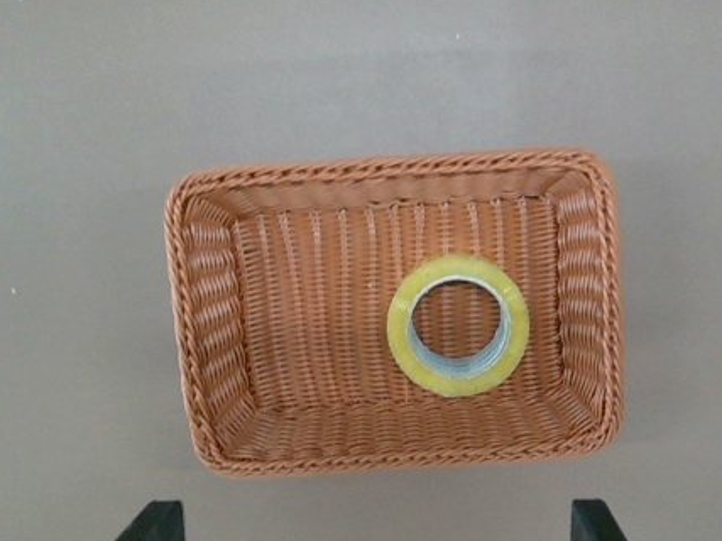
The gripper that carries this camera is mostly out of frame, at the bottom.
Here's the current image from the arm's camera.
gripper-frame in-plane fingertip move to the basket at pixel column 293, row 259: 9.8 centimeters left, 3.5 centimeters up
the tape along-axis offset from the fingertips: 34.6 centimeters
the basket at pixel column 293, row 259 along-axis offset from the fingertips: 39.1 centimeters
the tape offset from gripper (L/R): 5.6 centimeters right
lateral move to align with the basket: 9.8 centimeters left
